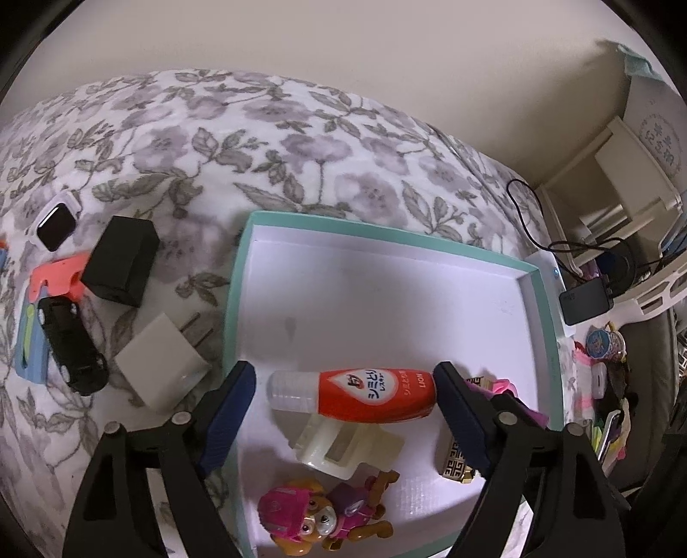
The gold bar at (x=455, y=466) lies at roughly 14.5 cm from the camera.
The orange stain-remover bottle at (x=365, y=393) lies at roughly 10.0 cm from the camera.
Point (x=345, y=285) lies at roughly 18.2 cm from the camera.
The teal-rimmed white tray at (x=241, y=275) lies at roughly 13.8 cm from the camera.
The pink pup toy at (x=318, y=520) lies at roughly 9.5 cm from the camera.
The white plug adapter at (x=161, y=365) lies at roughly 10.8 cm from the camera.
